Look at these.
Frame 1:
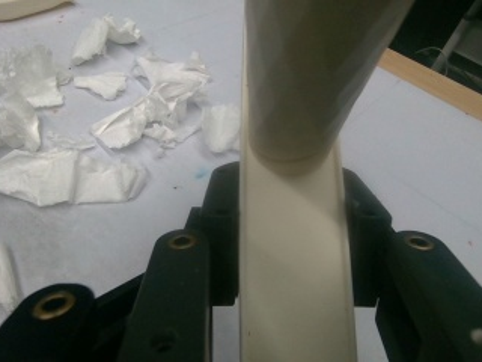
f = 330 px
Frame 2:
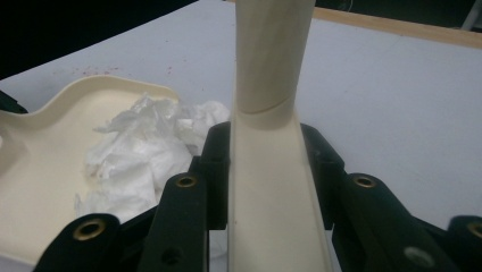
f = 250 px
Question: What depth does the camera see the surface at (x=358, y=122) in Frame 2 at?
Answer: 21.4cm

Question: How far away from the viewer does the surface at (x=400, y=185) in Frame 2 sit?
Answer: 16.8cm

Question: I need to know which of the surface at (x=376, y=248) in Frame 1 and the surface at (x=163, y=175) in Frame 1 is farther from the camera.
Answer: The surface at (x=163, y=175) in Frame 1

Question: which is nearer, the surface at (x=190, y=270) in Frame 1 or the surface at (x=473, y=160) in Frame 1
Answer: The surface at (x=190, y=270) in Frame 1

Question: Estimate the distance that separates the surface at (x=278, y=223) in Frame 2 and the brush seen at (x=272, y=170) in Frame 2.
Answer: 1.9cm

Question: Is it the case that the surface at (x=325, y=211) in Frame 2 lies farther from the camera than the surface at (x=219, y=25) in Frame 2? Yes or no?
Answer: No

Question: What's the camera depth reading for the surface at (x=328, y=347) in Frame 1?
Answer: 7.2cm

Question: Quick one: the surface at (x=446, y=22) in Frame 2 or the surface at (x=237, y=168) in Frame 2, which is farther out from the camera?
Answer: The surface at (x=446, y=22) in Frame 2

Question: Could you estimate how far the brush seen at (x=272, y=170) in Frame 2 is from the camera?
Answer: 8.3cm

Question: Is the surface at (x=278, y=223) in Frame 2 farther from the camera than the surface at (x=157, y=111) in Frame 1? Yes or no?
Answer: No

